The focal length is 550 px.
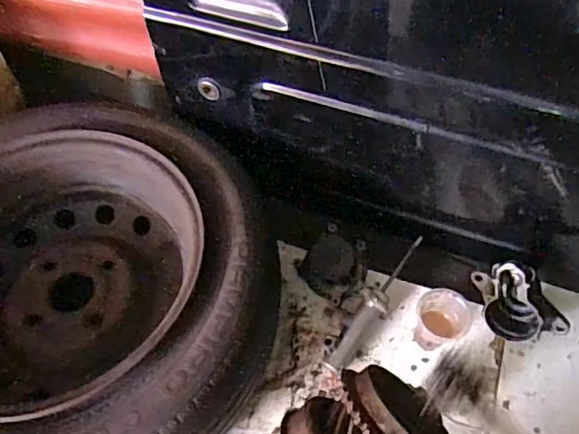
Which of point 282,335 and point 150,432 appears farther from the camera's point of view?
point 282,335

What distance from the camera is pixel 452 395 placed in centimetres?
73.2

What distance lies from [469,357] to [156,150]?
0.516 m

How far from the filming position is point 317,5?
23.09 inches

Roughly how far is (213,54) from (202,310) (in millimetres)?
317

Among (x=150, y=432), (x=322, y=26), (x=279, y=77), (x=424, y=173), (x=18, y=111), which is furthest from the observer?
(x=18, y=111)

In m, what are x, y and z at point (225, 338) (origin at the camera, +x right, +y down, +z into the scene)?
(-0.070, 0.133, 0.601)

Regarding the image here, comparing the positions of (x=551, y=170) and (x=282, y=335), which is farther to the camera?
(x=282, y=335)

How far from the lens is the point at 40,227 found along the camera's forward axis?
797mm

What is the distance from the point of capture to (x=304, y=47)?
2.063ft

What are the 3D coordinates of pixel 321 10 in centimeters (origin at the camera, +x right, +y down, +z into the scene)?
(3.4, -22.3, 59.0)

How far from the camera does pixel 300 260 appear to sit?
0.828m

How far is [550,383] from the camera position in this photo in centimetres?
73.8

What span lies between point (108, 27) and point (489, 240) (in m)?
0.643

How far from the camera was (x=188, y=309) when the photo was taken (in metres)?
0.614

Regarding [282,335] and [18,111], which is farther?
[18,111]

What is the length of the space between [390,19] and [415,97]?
95 mm

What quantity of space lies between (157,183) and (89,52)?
0.961 feet

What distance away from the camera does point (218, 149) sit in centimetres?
78.6

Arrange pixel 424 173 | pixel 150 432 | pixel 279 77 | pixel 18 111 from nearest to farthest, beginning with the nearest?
pixel 150 432, pixel 279 77, pixel 424 173, pixel 18 111

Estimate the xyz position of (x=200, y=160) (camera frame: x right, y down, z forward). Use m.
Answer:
(-0.113, -0.072, 0.700)

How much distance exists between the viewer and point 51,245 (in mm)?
781

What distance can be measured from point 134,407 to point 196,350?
8.2cm
